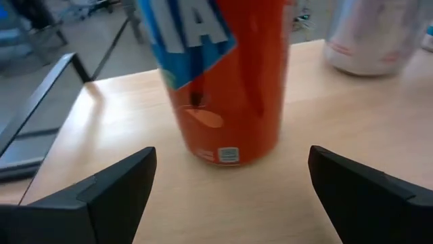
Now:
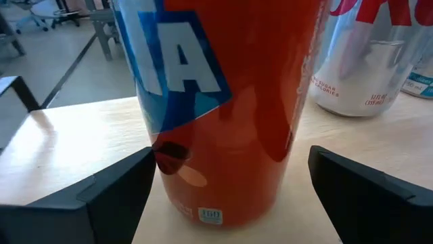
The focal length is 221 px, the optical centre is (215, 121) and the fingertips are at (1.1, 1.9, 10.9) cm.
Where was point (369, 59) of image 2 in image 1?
[383, 17]
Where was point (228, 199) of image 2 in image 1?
[241, 139]
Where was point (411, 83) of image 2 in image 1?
[431, 39]
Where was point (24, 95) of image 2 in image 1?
[79, 69]
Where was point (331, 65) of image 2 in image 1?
[345, 26]
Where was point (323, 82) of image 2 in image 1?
[338, 44]
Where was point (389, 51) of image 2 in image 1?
[403, 8]
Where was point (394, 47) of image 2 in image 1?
[407, 4]
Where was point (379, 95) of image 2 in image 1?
[393, 53]
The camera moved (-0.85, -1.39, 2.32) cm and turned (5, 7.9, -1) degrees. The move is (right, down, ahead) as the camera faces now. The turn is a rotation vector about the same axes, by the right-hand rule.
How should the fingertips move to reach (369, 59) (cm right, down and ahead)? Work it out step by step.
In image 1: (383, 17)
Lens distortion: small
Corrected for the turn = (383, 17) rotated by (-5, -7.9, 1) degrees = (336, 50)
Shift in x = 336 - 369 = -33 px
Pixels from centre = 336 - 215 = 121 px
Depth = (focal length · move right - pixels from centre · move ahead) / shift = (221 · (-0.85) - 121 · 2.32) / (-33) = (-187.85 - 280.72) / (-33) = -468.57 / (-33) = 14.2 cm
Right of the camera ≈ 10.1 cm
Down from the camera ≈ -4.0 cm
From the fingertips = (right, down, depth) - fingertips = (10.1, -4.0, 14.2) - (1.1, 1.9, 10.9) = (9.0, -5.9, 3.3) cm
Between the fingers? no
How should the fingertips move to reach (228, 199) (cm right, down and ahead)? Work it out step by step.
In image 1: (241, 139)
Lens distortion: small
Corrected for the turn = (241, 139) rotated by (-5, -7.9, 1) degrees = (210, 159)
Shift in y = 159 - 199 = -40 px
Pixels from centre = 159 - 121 = 38 px
Depth = (focal length · move down - pixels from centre · move ahead) / shift = (221 · (-1.39) - 38 · 2.32) / (-40) = (-307.19 - 88.16) / (-40) = -395.35 / (-40) = 9.9 cm
Right of the camera = (x - centre x) · depth / focal length = (228 - 215) · 9.9 / 221 = 0.6 cm
Down from the camera = (y - centre y) · depth / focal length = (199 - 121) · 9.9 / 221 = 3.5 cm
From the fingertips = (right, down, depth) - fingertips = (0.6, 3.5, 9.9) - (1.1, 1.9, 10.9) = (-0.5, 1.6, -1.0) cm
Between the fingers? maybe
